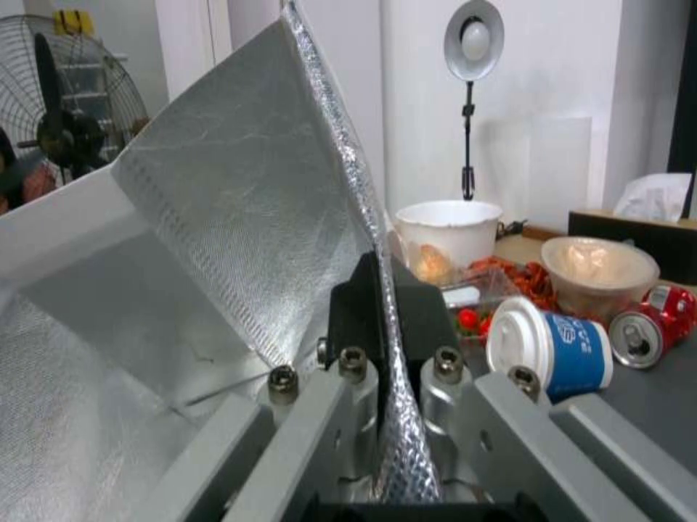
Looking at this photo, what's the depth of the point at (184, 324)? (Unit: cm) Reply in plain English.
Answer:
The point at (184, 324) sits 21.8 cm from the camera.
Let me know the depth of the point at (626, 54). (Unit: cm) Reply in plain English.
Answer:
Measured from the camera, the point at (626, 54) is 75.9 cm away.
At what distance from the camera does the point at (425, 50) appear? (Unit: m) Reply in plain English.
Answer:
From the viewpoint of this photo, the point at (425, 50) is 1.241 m away.
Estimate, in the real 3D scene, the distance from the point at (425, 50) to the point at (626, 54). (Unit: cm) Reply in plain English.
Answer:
The Euclidean distance from the point at (425, 50) to the point at (626, 54) measures 62.9 cm.
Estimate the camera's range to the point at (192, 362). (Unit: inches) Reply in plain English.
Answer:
From the lens, the point at (192, 362) is about 9.1 in away.
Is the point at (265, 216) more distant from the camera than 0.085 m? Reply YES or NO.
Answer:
YES
